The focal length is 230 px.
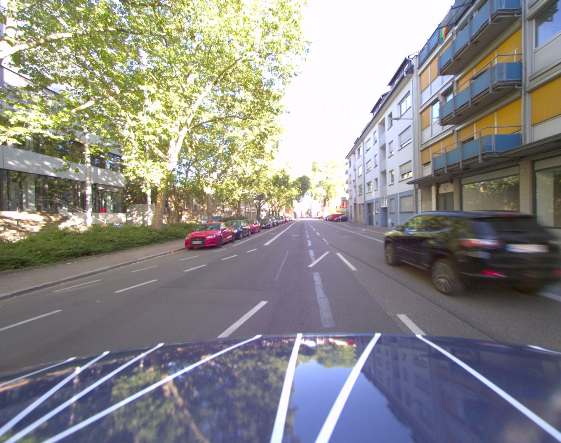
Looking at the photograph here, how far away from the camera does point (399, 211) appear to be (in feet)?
65.3

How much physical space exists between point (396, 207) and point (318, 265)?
1633cm

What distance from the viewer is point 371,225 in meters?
30.0

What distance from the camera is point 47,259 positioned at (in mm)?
8877

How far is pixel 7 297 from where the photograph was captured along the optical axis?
6007 millimetres

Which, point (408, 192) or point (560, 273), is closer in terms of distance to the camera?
point (560, 273)

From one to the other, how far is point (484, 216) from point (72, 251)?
19.4 meters

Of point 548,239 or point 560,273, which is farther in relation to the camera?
point 548,239

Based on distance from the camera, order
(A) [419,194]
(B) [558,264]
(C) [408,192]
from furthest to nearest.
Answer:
(C) [408,192] → (A) [419,194] → (B) [558,264]

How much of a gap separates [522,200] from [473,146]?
281 centimetres

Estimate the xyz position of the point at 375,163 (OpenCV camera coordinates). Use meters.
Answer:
(11.65, -6.96, 26.82)

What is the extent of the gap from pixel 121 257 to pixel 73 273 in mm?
3051

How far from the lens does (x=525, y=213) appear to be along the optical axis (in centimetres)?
820

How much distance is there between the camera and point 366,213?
102 feet

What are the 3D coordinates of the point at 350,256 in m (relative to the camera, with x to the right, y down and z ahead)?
(2.86, 1.41, 9.10)

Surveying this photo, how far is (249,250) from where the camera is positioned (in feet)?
39.5

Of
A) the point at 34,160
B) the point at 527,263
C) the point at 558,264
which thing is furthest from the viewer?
the point at 34,160

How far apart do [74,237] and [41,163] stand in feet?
49.7

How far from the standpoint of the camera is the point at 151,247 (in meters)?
13.8

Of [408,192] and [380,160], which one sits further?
[380,160]

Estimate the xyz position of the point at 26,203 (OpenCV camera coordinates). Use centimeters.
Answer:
(-2061, -149, 2098)

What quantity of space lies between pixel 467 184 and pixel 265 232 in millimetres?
17950

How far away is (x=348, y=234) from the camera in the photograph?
765 inches
